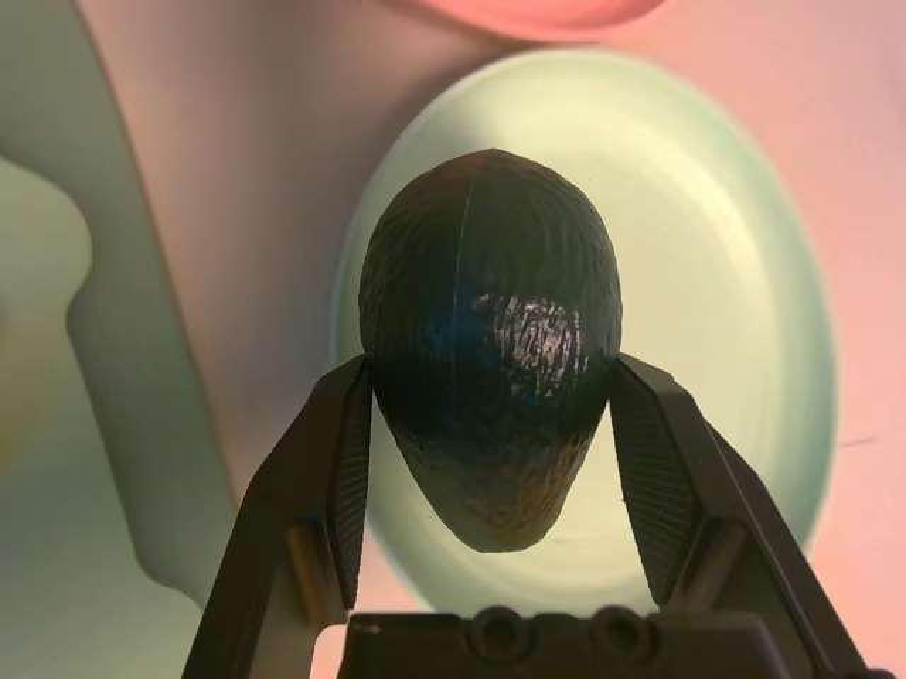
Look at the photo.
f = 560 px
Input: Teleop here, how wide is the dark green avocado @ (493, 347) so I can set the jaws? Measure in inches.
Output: 2.0 inches.
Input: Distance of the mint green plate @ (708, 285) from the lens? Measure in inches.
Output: 8.4 inches.
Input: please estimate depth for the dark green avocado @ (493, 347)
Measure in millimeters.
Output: 97 millimeters.
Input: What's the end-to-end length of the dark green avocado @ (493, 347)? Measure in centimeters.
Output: 8.4 centimeters.
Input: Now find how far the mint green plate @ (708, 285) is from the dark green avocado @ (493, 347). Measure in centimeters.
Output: 15.0 centimeters.
